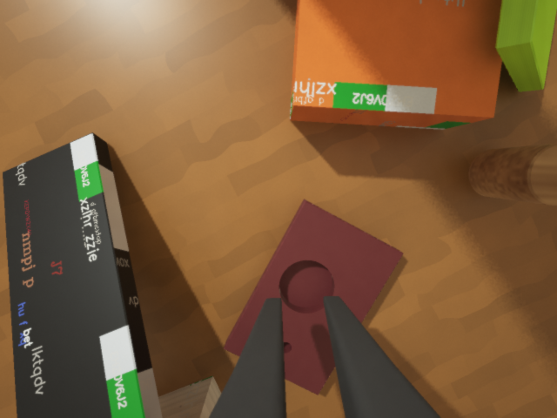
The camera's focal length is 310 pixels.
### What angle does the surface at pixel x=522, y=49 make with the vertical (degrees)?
0

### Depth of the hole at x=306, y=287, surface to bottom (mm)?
8

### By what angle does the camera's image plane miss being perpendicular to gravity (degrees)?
7

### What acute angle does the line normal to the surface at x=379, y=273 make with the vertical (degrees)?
0

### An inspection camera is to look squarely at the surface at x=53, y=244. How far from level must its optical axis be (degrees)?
64

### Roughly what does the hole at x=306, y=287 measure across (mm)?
30

